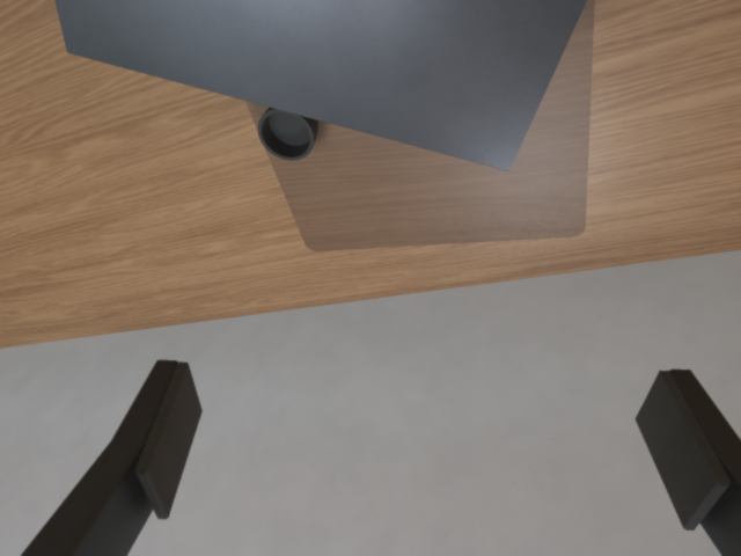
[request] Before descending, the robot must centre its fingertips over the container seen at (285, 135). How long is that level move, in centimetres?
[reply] 18
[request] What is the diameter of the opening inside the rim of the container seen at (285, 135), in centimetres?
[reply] 4
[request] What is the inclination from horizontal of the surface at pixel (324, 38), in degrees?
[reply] 0
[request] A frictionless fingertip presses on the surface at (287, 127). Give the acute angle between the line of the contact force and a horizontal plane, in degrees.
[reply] 90
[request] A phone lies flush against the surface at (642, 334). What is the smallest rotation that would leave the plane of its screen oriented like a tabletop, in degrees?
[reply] 90
